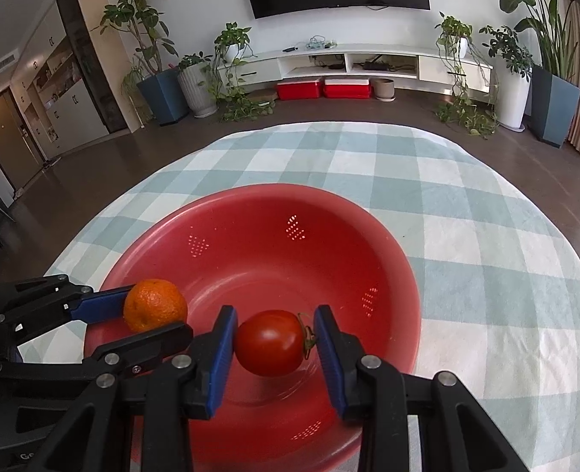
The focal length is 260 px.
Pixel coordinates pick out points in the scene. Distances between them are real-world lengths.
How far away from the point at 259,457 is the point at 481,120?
6.184 ft

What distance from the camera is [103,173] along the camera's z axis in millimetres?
1861

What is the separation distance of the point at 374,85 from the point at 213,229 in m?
1.93

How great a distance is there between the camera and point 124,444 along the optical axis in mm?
46

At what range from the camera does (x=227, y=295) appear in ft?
0.65

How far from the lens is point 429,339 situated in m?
0.15

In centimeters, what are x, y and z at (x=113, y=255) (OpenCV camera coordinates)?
(-20.3, 2.1, 25.4)

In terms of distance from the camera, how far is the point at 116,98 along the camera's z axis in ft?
6.96

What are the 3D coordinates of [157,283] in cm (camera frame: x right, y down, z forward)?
(-7.5, 2.6, 13.3)

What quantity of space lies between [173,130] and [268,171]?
2179 millimetres

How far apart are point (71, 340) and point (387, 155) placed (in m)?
0.42

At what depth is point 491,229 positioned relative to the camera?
19.7 cm

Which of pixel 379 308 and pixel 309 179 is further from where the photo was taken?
pixel 309 179

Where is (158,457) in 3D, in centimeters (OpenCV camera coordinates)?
(-2.8, 4.9, 3.7)

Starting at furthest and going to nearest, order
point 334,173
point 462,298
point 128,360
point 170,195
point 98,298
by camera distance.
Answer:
point 170,195
point 334,173
point 462,298
point 98,298
point 128,360

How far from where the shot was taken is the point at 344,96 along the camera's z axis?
1759mm

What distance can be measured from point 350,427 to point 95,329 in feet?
0.50

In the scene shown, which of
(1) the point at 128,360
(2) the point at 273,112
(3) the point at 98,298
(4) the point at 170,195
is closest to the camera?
(1) the point at 128,360

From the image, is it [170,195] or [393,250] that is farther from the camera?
[170,195]

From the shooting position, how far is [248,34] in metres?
1.68

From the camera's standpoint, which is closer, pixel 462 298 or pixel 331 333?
pixel 331 333

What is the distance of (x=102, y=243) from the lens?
273mm

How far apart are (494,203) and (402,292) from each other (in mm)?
206
